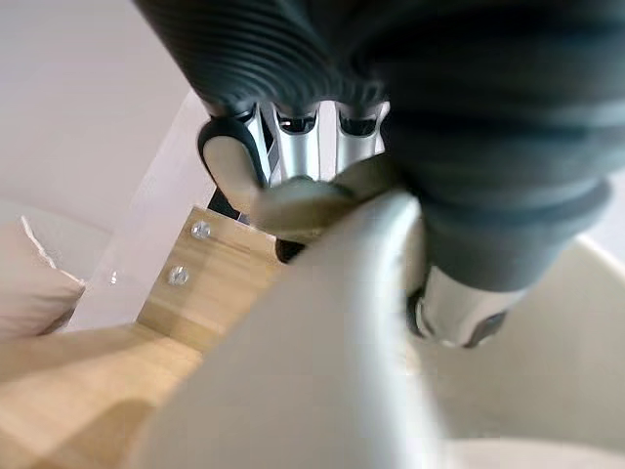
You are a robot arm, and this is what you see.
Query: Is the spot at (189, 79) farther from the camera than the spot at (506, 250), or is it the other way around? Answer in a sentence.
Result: Of the pair the spot at (189, 79) and the spot at (506, 250), the one farther out is the spot at (189, 79).
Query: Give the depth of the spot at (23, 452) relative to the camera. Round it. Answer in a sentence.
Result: Judging by eye, the spot at (23, 452) is 0.08 metres from the camera.
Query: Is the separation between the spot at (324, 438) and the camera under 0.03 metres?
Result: no
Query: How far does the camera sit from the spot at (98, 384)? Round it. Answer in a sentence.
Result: The camera is separated from the spot at (98, 384) by 0.11 metres.
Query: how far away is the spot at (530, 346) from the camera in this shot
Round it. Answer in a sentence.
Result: The range from the camera to the spot at (530, 346) is 0.12 metres.
